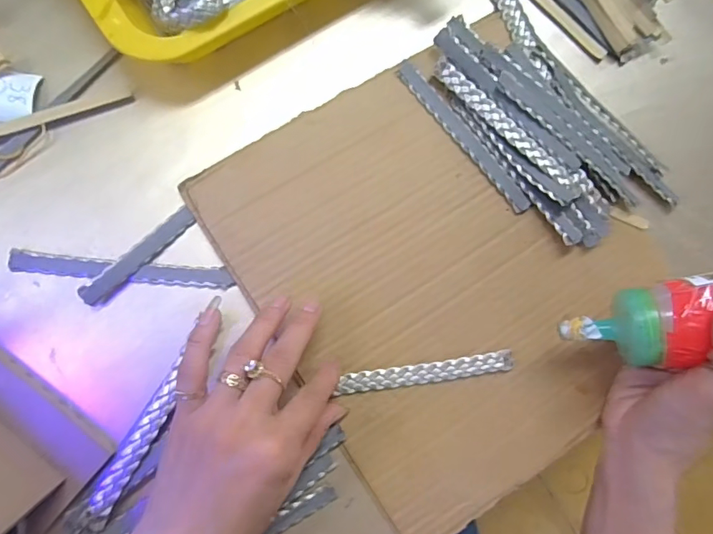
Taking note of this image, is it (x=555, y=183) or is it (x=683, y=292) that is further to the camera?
(x=555, y=183)

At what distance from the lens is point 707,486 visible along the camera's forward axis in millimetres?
1082

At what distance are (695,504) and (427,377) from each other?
1.149 m

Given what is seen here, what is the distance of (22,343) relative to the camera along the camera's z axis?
11.86 inches

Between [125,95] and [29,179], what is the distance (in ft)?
0.266

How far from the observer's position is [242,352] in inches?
10.11

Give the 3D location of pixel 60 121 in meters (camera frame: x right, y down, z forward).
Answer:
(-0.192, -0.095, 0.320)

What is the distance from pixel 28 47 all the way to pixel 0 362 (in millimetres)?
202

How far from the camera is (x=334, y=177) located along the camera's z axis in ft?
1.074

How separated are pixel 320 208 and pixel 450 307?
0.109m

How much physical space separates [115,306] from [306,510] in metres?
0.175

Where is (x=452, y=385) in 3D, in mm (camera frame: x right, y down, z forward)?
(63, 78, 318)

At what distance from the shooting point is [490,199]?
33.8cm

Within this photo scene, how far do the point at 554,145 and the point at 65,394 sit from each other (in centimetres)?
35.2

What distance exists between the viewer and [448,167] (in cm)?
33.8

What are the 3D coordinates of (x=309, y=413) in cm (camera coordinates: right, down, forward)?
(-2.5, 7.8, 26.1)

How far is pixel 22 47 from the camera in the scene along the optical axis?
1.049 feet

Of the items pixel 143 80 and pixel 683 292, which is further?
pixel 143 80

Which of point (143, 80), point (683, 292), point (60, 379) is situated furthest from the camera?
point (143, 80)

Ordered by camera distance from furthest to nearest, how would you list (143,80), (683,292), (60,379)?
(143,80) → (60,379) → (683,292)

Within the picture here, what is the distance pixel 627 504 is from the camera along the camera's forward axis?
290 millimetres

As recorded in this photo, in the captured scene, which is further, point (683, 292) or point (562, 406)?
point (562, 406)

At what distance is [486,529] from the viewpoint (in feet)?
3.265
